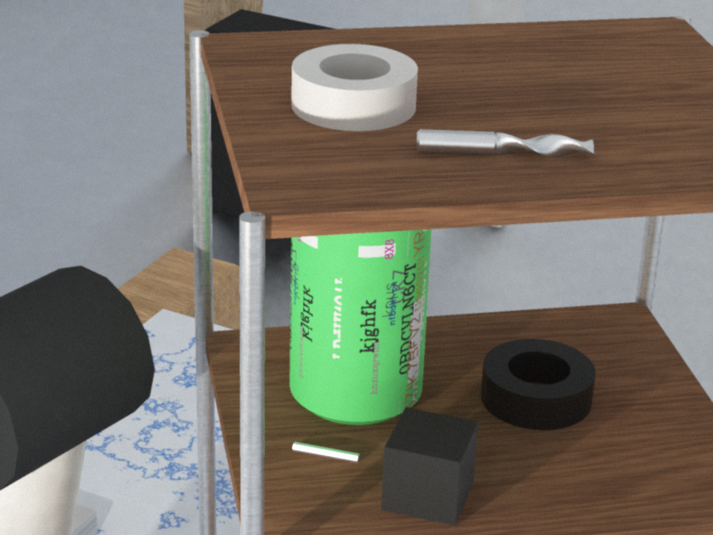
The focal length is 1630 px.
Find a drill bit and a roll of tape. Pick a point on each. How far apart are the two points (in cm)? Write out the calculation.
Drill bit: at (497, 143), depth: about 68.7 cm
Roll of tape: at (534, 400), depth: about 80.8 cm
Offset across the image: about 12.2 cm
Depth offset = 80.8 - 68.7 = 12.1 cm
Total distance = sqrt(offset across the image^2 + depth offset^2) = sqrt(12.2^2 + 12.1^2) = 17.2 cm
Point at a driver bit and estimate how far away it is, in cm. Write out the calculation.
Location: (326, 452)
Edge pixels: (292, 446), (359, 458)
Apparent size = sqrt((359 - 292)^2 + (458 - 446)^2) = 68 px
Real size: about 3.3 cm
Depth = focal length * real size / apparent size = 1630 * 3.3 / 68 = 79.1 cm
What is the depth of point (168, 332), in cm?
157.6
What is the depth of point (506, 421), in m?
0.82
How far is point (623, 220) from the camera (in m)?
3.31
